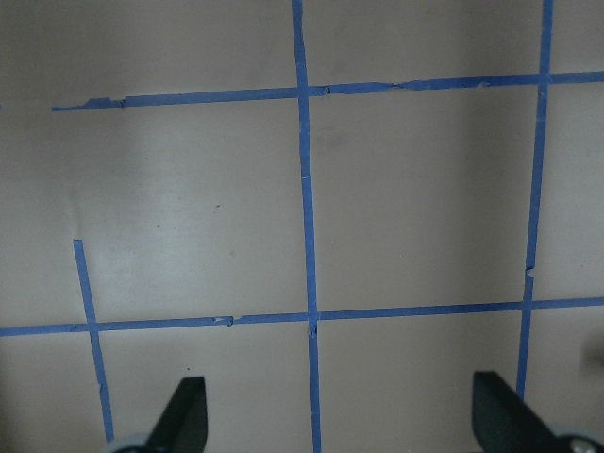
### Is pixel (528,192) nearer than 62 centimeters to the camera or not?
Yes

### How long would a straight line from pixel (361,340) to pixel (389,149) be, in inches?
8.4 inches

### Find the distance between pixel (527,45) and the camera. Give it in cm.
41.8 centimeters

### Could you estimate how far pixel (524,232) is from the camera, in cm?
46.5 centimeters

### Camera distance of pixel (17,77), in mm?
423 millimeters

